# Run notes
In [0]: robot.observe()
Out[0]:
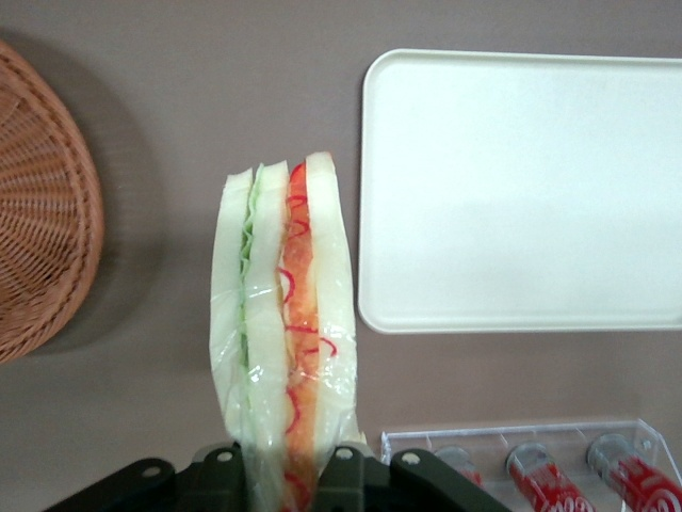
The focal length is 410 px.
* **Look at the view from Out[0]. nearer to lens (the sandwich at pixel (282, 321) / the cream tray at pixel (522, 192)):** The sandwich
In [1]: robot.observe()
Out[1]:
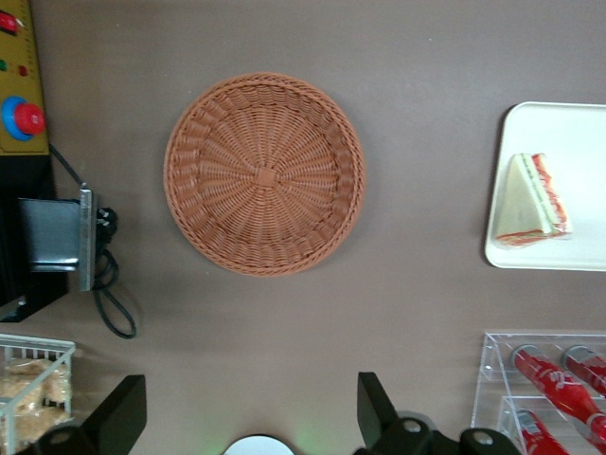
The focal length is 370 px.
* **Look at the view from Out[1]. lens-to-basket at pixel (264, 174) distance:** 22.5 in
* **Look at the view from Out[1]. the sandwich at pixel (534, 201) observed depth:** 20.6 in
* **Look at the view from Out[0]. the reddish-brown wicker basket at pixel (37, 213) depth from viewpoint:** 14.6 in
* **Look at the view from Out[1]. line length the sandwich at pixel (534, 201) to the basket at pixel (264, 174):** 15.6 in
